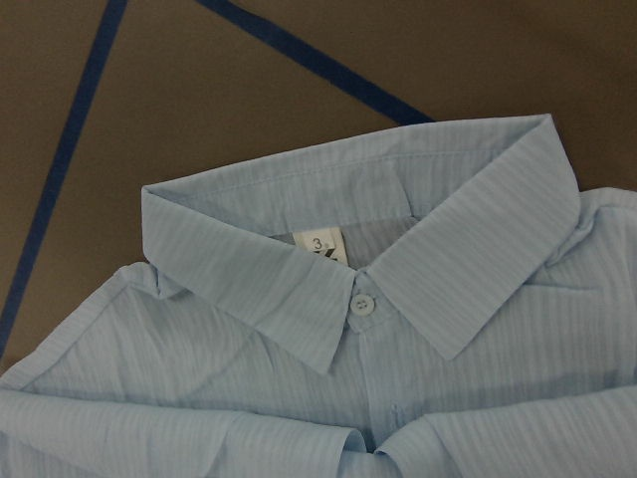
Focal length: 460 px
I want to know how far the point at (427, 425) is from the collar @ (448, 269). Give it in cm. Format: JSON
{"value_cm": 8.1}
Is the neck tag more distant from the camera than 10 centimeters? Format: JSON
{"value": true}
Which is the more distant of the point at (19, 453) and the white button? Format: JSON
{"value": "point at (19, 453)"}
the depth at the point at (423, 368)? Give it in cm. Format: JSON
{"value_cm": 24.4}
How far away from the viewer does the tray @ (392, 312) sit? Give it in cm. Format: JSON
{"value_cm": null}
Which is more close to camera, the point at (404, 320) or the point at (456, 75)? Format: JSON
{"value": "point at (456, 75)"}
